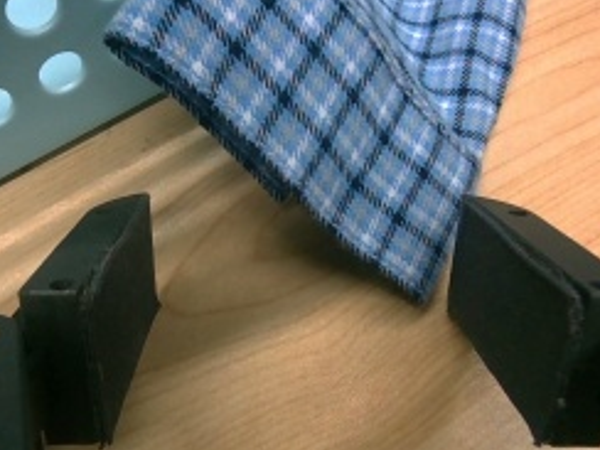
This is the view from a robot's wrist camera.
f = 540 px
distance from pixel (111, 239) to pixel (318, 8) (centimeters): 6
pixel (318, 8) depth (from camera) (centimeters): 10
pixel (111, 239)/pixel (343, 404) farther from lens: pixel (343, 404)
